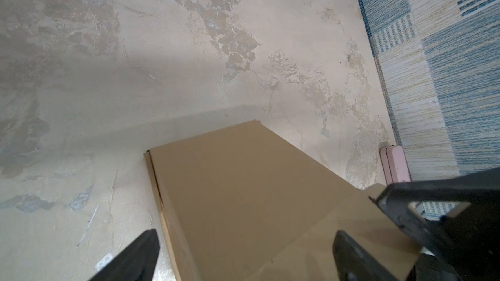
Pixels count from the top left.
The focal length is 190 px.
Only counting the approach direction, the box at x=242, y=185 is forward of the fingertip plane by 7.2 cm.
The left/right displacement of the box at x=242, y=185 relative to the tool tip is 0.3 cm left.
